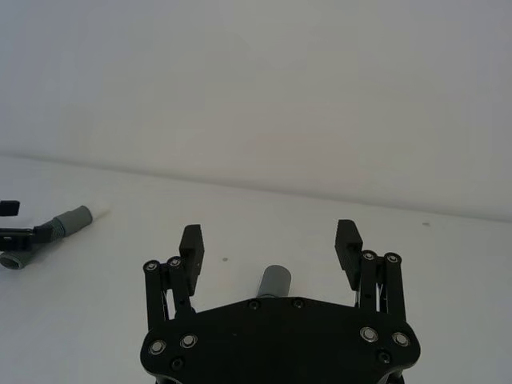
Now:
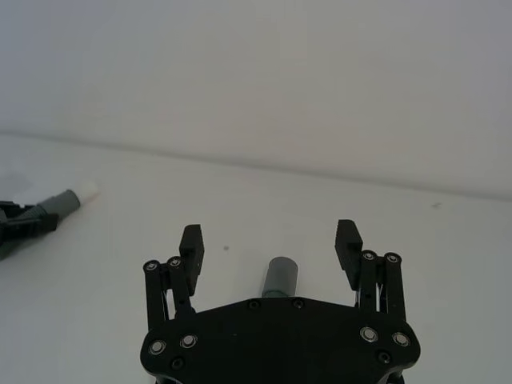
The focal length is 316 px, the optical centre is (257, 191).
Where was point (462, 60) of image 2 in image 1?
[438, 88]
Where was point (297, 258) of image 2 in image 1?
[290, 267]
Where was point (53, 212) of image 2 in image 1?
[68, 225]
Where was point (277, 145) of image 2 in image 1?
[275, 167]
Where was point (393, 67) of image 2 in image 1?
[377, 95]
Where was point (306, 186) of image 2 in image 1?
[302, 205]
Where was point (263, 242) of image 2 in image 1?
[260, 253]
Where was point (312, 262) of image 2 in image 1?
[305, 272]
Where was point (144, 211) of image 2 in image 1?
[150, 226]
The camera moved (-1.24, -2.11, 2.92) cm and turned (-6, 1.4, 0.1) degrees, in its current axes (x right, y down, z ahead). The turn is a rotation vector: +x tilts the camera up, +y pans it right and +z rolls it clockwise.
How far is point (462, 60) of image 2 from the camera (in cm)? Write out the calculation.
Same point in image 1: (438, 88)
Lens distortion: small
Without the rotation = (438, 88) rotated by (6, -1.4, -0.1) degrees = (435, 51)
Shift in x = 435 - 462 = -27 px
Pixels from centre = 435 - 257 = 178 px
Depth = (focal length * move right - pixels from centre * move ahead) / shift = (316 * (-1.24) - 178 * 2.92) / (-27) = (-391.84 - 519.76) / (-27) = -911.6 / (-27) = 33.8 cm
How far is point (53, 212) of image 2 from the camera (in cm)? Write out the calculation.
Same point in image 1: (68, 225)
Lens distortion: small
Without the rotation = (68, 225) rotated by (6, -1.4, -0.1) degrees = (59, 192)
Shift in y = 192 - 212 = -20 px
Pixels from centre = 192 - 191 = 1 px
Depth = (focal length * move down - pixels from centre * move ahead) / shift = (316 * (-2.11) - 1 * 2.92) / (-20) = (-666.76 - 2.92) / (-20) = -669.68 / (-20) = 33.5 cm
